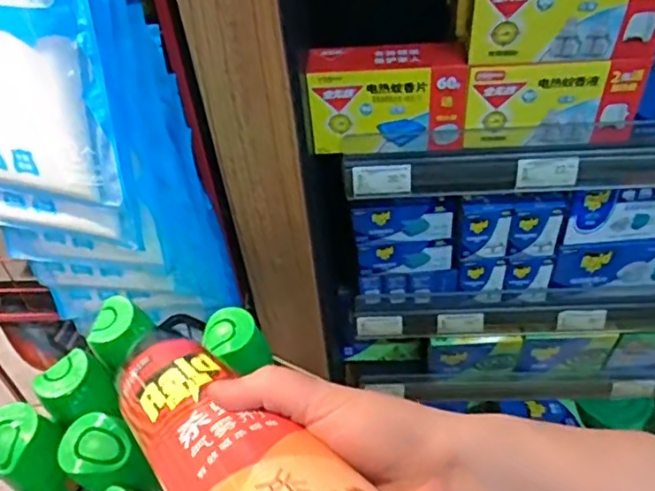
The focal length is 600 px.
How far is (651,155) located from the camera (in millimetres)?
695

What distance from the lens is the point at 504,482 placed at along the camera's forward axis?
24.6 centimetres

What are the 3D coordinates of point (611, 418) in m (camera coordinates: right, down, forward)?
(0.522, 0.318, 1.107)

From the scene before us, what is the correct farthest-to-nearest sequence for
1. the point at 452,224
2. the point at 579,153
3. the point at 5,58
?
the point at 452,224 > the point at 579,153 > the point at 5,58

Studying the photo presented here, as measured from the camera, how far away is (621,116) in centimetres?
64.5

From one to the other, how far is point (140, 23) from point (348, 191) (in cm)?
31.2

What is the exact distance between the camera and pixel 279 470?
22.0cm

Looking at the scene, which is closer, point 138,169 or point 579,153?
point 138,169

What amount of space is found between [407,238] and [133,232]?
37.7 centimetres

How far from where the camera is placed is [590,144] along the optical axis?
2.200 feet

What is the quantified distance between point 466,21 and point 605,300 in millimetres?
493

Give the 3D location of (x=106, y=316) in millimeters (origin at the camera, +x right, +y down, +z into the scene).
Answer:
(-205, 66, 559)

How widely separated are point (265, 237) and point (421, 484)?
0.460 meters

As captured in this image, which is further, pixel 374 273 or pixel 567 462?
pixel 374 273

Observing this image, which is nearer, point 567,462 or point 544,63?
point 567,462

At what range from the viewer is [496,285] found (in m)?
0.867

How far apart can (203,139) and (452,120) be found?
27.0 centimetres

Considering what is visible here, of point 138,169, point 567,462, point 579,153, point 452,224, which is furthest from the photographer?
point 452,224

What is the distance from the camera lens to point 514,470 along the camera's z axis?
248mm

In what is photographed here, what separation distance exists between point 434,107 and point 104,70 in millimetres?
342

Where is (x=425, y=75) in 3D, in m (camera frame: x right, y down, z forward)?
(0.101, -0.175, 0.620)

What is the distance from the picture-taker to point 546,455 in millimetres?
253

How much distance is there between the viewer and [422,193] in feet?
2.459
